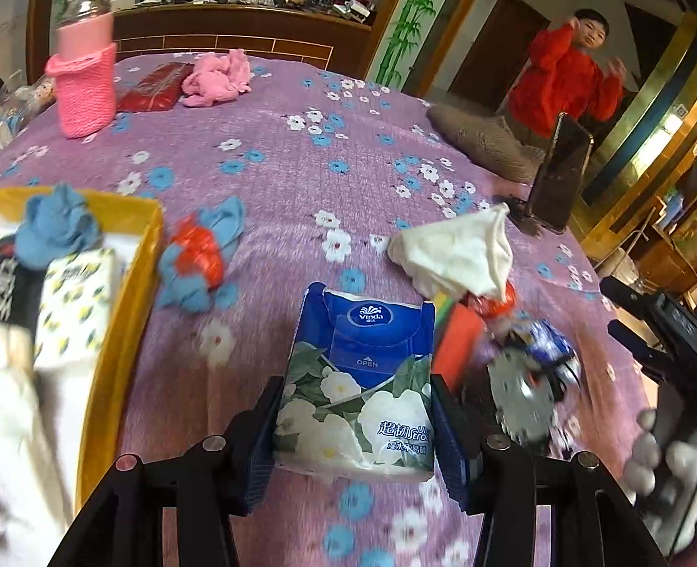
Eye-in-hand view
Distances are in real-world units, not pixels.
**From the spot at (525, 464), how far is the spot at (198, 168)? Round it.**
29 centimeters

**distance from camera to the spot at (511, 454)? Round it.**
7 centimeters

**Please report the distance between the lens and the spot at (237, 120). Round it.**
31 centimeters

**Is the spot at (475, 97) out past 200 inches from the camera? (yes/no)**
no

